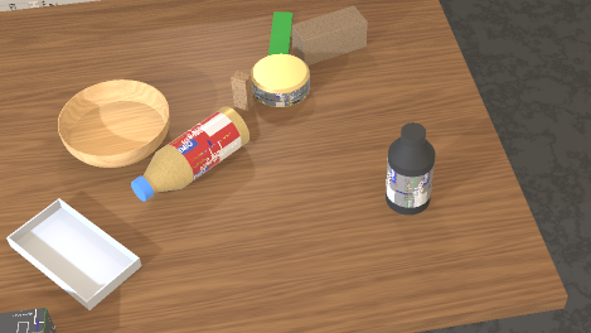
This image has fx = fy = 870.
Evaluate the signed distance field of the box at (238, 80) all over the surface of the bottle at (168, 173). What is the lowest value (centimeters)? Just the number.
4.7
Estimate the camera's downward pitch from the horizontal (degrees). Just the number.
47
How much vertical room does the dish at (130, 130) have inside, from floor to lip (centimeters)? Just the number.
3.1
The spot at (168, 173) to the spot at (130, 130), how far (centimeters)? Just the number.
14.2
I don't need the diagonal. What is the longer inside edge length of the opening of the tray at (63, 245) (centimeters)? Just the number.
14.7
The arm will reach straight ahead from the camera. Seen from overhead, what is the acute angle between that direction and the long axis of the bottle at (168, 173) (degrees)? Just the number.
48
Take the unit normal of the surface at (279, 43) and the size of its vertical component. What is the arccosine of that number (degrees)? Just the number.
0
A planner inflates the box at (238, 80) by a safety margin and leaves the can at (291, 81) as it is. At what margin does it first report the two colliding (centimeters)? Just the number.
0.7
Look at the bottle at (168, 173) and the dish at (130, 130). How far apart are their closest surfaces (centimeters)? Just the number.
2.2
